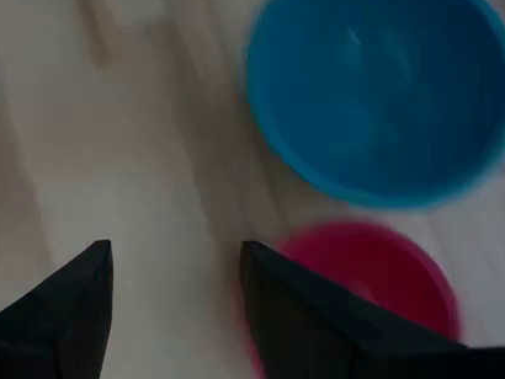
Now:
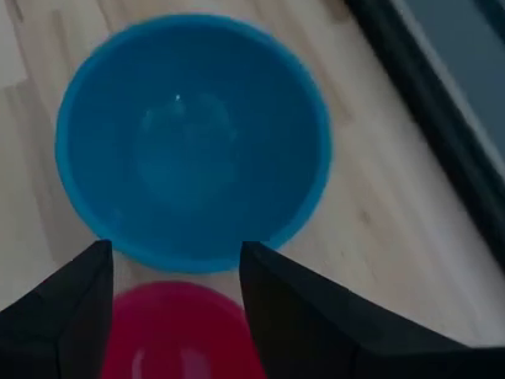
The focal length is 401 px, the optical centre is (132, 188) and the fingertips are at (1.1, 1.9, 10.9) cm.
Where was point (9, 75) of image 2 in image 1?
[149, 8]
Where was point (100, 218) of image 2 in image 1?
[289, 144]
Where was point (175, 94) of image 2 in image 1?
[350, 28]
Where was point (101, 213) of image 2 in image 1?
[290, 141]
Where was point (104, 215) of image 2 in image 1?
[292, 143]
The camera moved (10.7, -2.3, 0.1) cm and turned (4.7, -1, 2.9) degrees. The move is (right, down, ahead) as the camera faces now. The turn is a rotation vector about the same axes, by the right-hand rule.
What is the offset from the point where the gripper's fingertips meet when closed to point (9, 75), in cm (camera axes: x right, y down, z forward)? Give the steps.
Same point in image 1: (149, 8)
Lens distortion: small
Without the rotation = (149, 8) rotated by (-4.7, 1, -2.9) degrees = (147, 45)
Disparity in x = 147 − 9 = 138 px
Pixels from centre = 147 − 132 = 15 px
Depth = (focal length × move right − pixels from centre × move ahead) / disparity = (401 × 10.7 − 15 × 0.1) / 138 = (4290.7 − 1.5) / 138 = 4289.2 / 138 = 31.1 cm
Right of the camera = (x − centre x) × depth / focal length = (9 − 132) × 31.1 / 401 = -9.5 cm
Down from the camera = (y − centre y) × depth / focal length = (75 − 188) × 31.1 / 401 = -8.8 cm
From the fingertips = (right, down, depth) − fingertips = (-9.5, -8.8, 31.1) − (1.1, 1.9, 10.9) = (-10.6, -10.7, 20.2) cm
Would closing now pinch that exact spot? no
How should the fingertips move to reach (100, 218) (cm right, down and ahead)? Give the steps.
Same point in image 1: (289, 144)
Lens distortion: small
Without the rotation = (289, 144) rotated by (-4.7, 1, -2.9) degrees = (294, 169)
Disparity in x = 294 − 100 = 194 px
Pixels from centre = 294 − 132 = 162 px
Depth = (focal length × move right − pixels from centre × move ahead) / disparity = (401 × 10.7 − 162 × 0.1) / 194 = (4290.7 − 16.2) / 194 = 4274.5 / 194 = 22.0 cm
Right of the camera = (x − centre x) × depth / focal length = (100 − 132) × 22.0 / 401 = -1.8 cm
Down from the camera = (y − centre y) × depth / focal length = (218 − 188) × 22.0 / 401 = 1.6 cm
From the fingertips = (right, down, depth) − fingertips = (-1.8, 1.6, 22.0) − (1.1, 1.9, 10.9) = (-2.9, -0.3, 11.1) cm
Would closing now pinch that exact spot? no
